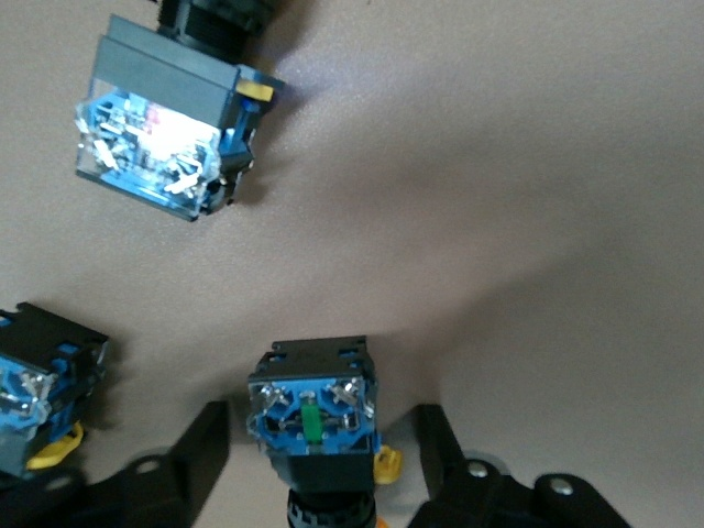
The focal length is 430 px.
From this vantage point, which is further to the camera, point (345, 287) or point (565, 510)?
point (345, 287)

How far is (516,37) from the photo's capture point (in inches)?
4.64

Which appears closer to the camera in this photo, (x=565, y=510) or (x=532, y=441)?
(x=565, y=510)

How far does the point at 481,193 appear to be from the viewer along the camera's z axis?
5.08 inches

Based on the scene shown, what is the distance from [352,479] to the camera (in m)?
0.121

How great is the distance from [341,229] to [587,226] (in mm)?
76

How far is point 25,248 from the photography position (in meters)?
0.143

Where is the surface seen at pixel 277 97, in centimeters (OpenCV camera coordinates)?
(-2.2, -4.9, 12.2)

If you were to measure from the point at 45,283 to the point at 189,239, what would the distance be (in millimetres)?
56

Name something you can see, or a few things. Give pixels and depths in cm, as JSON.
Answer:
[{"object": "dark button", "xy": [314, 411], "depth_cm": 11.7}]

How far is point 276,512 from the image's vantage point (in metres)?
0.164

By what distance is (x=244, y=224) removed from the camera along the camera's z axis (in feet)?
0.447

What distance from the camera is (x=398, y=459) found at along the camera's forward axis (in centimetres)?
13.4

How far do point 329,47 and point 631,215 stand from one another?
103mm

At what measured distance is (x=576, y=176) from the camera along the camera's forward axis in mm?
126

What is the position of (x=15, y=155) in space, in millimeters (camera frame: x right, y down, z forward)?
(-109, -35, 135)

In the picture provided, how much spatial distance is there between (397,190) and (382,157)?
0.036ft

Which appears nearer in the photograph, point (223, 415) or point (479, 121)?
point (479, 121)
